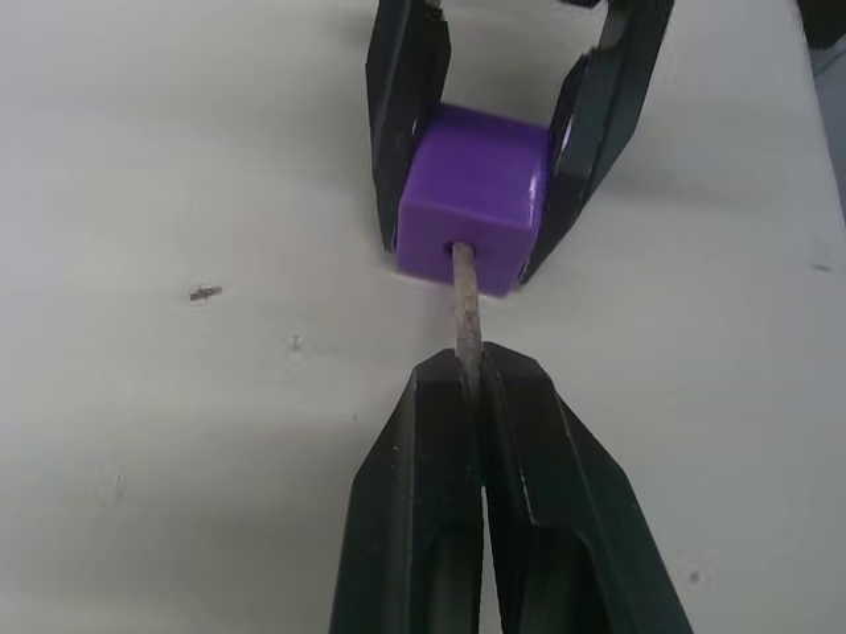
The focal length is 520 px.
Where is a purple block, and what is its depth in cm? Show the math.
Position in the image: (473, 192)
Edge pixels: (406, 184), (539, 216)
Apparent size = √((539 - 406)² + (216 - 184)²) = 137 px
Real size ≈ 2.8 cm
Distance from the camera = focal length × real size / apparent size = 520 × 2.8 / 137 = 10.6 cm
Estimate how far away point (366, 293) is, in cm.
12.3
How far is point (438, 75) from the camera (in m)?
0.117
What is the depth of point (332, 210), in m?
0.132
